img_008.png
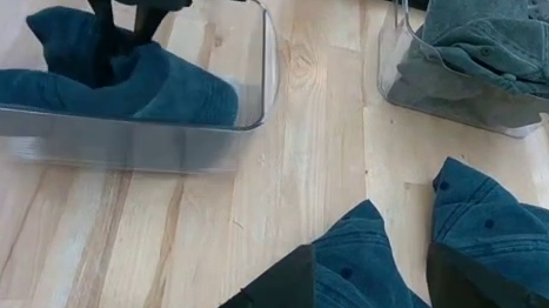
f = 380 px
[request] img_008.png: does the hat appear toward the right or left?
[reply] right
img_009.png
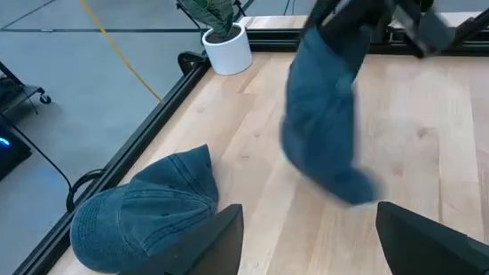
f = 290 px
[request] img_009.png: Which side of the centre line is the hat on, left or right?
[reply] left
